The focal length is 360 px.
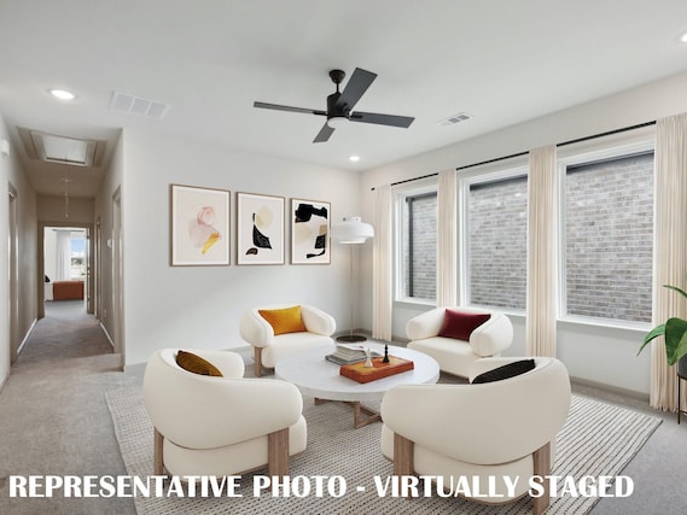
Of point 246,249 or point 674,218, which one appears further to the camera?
point 246,249

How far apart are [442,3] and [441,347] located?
2979 millimetres

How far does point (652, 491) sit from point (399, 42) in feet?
10.6

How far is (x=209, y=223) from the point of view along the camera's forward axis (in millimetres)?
4845

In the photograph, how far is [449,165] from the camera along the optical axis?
497cm

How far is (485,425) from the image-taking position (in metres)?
1.66

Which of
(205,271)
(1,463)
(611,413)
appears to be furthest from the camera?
(205,271)

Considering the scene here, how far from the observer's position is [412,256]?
592cm

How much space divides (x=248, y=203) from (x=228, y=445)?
3757 mm

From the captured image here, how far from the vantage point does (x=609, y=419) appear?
2.91 meters

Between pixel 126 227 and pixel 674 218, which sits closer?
pixel 674 218

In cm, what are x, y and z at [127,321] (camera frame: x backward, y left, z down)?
(-425, 250, 74)

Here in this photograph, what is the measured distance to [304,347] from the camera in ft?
12.8

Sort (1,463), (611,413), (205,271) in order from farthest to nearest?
(205,271) > (611,413) > (1,463)

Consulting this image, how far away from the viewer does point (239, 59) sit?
2857mm

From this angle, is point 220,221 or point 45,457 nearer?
point 45,457

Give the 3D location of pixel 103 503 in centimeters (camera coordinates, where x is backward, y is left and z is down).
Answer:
(-197, 129, 132)

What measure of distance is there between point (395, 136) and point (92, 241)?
7.81m

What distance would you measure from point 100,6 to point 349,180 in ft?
14.4

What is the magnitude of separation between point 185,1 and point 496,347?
368cm

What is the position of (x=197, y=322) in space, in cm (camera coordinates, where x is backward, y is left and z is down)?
(-475, 189, 85)

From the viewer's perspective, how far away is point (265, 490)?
2046 mm

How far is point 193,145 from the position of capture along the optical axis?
4.75m
